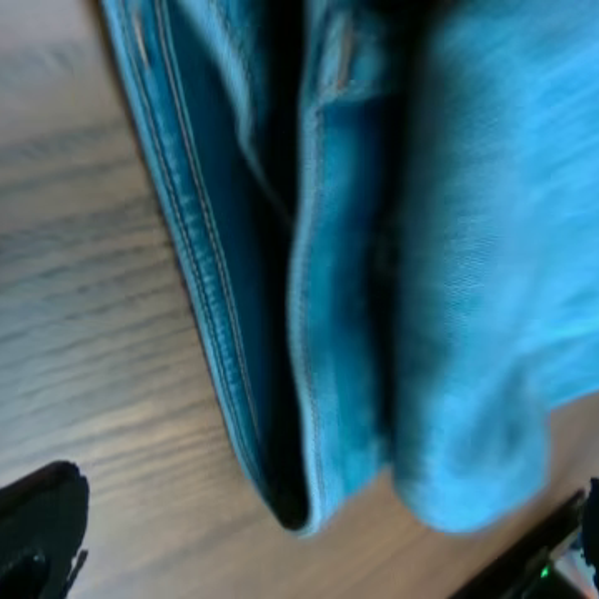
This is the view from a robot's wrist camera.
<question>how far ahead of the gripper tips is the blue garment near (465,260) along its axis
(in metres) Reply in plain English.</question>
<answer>The along-axis distance from the fingertips to the blue garment near (465,260) works out to 0.042 metres.</answer>
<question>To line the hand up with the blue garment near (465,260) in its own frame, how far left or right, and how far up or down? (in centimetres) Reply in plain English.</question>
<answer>The in-plane displacement from the gripper axis to the blue garment near (465,260) amounts to 2.9 centimetres to the right and 2.7 centimetres up.</answer>
